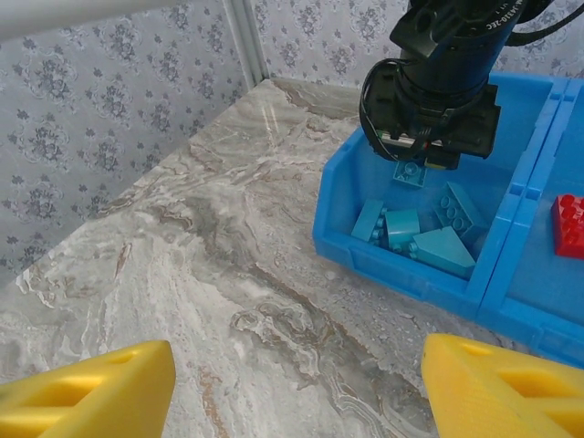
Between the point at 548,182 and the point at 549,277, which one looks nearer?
the point at 549,277

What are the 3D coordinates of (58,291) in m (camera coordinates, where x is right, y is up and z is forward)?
(-0.283, -0.087, 0.426)

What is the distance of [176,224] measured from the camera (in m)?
0.467

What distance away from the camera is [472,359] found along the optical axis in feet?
0.243

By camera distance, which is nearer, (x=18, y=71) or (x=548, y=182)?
(x=548, y=182)

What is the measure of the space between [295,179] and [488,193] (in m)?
0.234

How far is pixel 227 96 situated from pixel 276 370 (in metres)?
0.574

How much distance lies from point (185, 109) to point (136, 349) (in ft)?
2.088

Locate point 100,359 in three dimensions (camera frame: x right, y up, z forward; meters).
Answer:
(-0.043, -0.031, 0.079)

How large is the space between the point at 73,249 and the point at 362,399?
41.0 cm

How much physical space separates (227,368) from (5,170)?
39.6 cm

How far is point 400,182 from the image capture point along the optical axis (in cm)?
41.0

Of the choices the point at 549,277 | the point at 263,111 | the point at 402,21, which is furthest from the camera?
the point at 263,111

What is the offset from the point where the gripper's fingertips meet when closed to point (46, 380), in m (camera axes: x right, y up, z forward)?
(-0.050, 0.003, -0.023)

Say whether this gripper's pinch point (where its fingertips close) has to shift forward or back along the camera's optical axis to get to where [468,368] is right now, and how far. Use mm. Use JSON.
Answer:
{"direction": "back", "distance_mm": 22}

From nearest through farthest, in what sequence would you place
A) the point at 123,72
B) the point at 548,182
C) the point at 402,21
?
the point at 402,21
the point at 548,182
the point at 123,72

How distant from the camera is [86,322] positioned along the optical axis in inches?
15.22

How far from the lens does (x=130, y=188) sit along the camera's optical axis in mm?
543

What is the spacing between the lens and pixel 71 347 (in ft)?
1.208

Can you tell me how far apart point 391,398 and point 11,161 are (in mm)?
528

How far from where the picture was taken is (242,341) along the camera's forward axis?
1.107 ft

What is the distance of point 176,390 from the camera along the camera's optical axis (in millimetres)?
318

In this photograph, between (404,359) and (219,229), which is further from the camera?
(219,229)

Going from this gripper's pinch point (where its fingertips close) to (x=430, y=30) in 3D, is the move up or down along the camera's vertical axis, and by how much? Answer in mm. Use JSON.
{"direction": "up", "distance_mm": 133}

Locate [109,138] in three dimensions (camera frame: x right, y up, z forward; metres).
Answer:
(-0.289, 0.127, 0.555)

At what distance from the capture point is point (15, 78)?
436mm

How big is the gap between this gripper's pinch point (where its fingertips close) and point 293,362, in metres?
0.239
